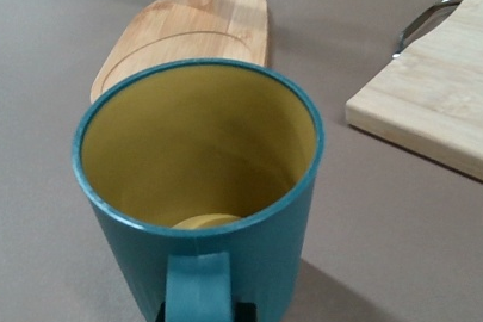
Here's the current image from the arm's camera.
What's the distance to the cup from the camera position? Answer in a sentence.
The camera is 0.20 m from the cup.
